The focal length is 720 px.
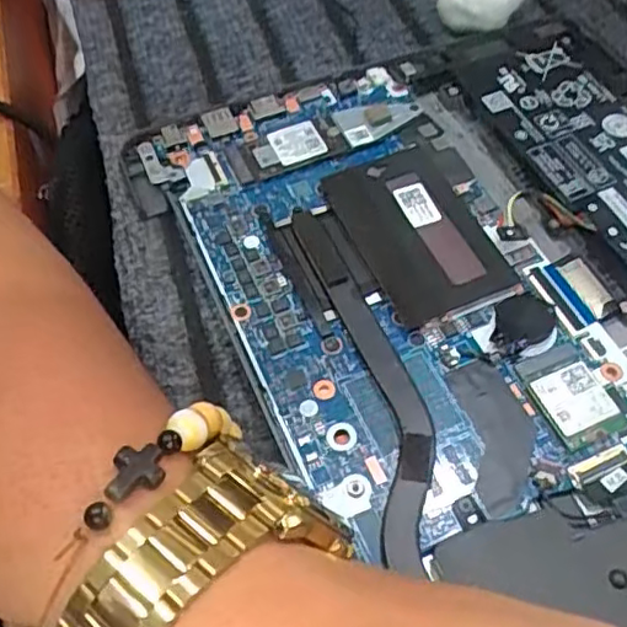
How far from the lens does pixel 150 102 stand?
0.337 meters

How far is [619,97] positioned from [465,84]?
0.066 m

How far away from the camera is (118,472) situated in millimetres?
158

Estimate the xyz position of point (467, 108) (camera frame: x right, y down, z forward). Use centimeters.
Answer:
(6.8, -9.0, 31.6)

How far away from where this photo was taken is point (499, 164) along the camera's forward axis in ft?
0.977

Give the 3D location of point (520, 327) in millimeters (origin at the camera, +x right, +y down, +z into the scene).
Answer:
(71, 5, 248)

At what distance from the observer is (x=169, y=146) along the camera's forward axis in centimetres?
30.6

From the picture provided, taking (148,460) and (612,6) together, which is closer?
(148,460)

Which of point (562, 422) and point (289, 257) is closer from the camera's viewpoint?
point (562, 422)

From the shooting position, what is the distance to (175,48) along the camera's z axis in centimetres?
35.6

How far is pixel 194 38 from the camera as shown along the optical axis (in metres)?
0.361

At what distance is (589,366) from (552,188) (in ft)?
0.260

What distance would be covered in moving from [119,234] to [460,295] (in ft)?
0.449

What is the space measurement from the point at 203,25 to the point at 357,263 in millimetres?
176

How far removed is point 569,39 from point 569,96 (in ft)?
0.150

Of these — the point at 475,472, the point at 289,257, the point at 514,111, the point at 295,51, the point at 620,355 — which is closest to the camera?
the point at 475,472

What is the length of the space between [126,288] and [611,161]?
0.199 metres

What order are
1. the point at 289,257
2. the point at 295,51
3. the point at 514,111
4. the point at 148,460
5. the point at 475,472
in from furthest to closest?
the point at 295,51
the point at 514,111
the point at 289,257
the point at 475,472
the point at 148,460

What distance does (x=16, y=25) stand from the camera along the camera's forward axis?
0.652 meters

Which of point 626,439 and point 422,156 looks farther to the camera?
point 422,156

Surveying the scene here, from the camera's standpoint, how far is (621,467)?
0.713 feet

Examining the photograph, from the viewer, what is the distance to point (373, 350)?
247 millimetres

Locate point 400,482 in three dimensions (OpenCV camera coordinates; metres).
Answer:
(0.026, 0.051, 0.218)
